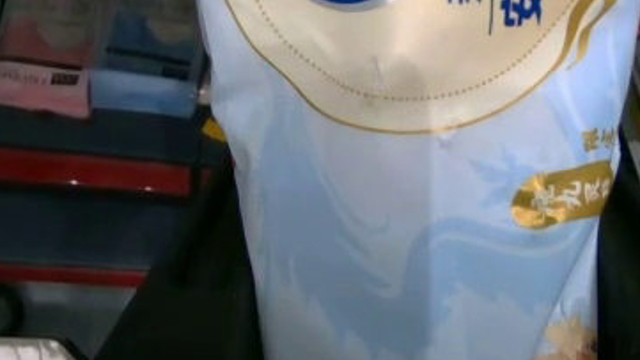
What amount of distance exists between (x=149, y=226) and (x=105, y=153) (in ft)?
1.331

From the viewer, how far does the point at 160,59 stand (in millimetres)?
698

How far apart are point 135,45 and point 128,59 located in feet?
0.067

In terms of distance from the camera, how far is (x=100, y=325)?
109.8 cm

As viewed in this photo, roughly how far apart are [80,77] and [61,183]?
13.3cm

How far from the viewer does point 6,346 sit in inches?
34.68

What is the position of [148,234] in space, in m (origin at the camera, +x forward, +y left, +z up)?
(1.082, 0.308, -0.098)

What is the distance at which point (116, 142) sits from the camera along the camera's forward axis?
703 millimetres

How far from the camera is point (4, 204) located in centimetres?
106.3

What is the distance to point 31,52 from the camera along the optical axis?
684 millimetres

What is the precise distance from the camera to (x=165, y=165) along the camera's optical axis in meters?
0.711

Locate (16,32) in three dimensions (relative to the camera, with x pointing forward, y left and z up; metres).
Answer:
(0.689, 0.351, 0.171)

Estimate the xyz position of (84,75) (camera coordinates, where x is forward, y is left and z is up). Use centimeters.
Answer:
(68.1, 27.0, 12.1)

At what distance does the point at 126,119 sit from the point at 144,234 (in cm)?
42.0

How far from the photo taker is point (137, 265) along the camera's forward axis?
106.6 cm

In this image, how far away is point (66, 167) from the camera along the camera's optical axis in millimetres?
706
